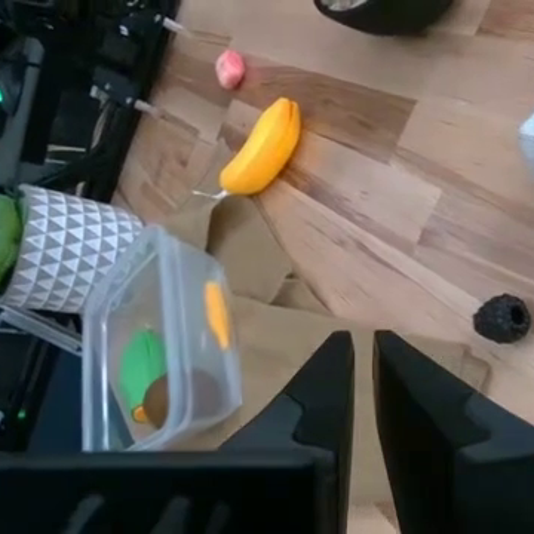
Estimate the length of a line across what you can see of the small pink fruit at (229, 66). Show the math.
Actual size ~ 3.4 cm
Edge pixels: (229, 51), (229, 88)
Apparent size = 88 - 51 = 37 px
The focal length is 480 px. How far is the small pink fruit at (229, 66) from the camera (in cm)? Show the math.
Distance from the camera = focal length * actual size / apparent size = 480 * 3.4 / 37 = 44.1 cm
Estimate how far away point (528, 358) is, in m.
0.227
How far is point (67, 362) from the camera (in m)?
0.700
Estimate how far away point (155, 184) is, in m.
0.570
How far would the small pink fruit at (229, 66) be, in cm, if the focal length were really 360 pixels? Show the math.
Distance from the camera = focal length * actual size / apparent size = 360 * 3.4 / 37 = 33.1 cm
